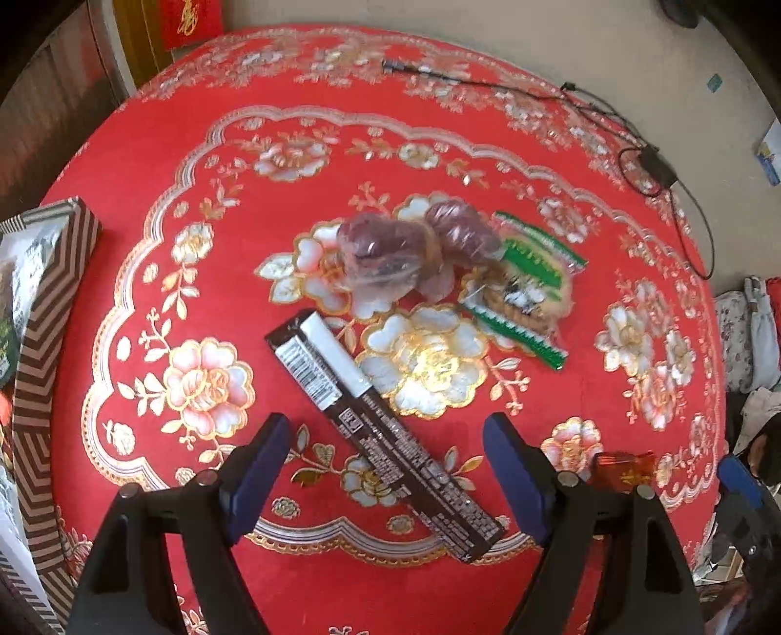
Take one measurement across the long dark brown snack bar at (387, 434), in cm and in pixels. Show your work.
Physical size ≈ 2.1 cm
Edges: (363, 455), (401, 422)
Size in pixels = sqrt((401 - 363)^2 + (455 - 422)^2) = 50 px
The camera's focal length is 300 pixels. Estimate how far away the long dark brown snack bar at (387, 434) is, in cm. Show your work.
Depth = focal length * physical size / size in pixels = 300 * 2.1 / 50 = 12.6 cm
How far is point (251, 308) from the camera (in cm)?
13.1
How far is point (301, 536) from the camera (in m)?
0.107
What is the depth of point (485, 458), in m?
0.129
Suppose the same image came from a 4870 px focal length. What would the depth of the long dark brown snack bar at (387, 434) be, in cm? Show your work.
Depth = focal length * physical size / size in pixels = 4870 * 2.1 / 50 = 204.5 cm
